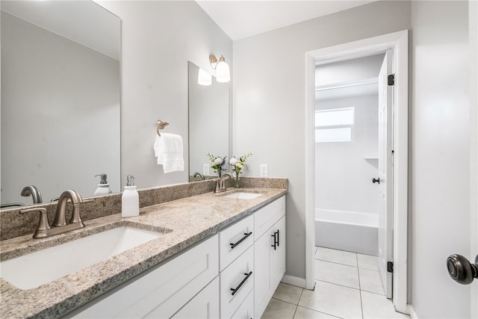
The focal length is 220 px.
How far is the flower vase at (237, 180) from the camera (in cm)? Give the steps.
Edges: (236, 171), (237, 187)
Real size ~ 15.8 cm
Apparent size = sqrt((237 - 236)**2 + (187 - 171)**2) = 16 px
Depth = focal length * real size / apparent size = 220 * 15.8 / 16 = 217.2 cm
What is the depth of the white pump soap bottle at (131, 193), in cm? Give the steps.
Edges: (130, 175), (130, 217)
Real size ~ 20.5 cm
Apparent size = 217 - 175 = 42 px
Depth = focal length * real size / apparent size = 220 * 20.5 / 42 = 107.4 cm
